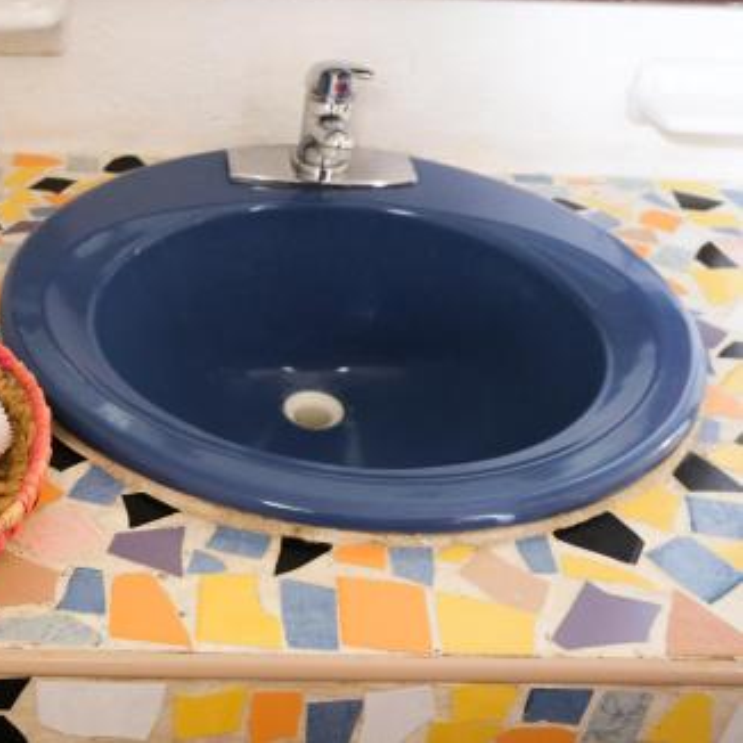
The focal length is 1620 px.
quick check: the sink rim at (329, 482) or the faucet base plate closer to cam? sink rim
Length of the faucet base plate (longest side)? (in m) 0.15
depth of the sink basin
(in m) 1.38
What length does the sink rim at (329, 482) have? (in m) 0.44
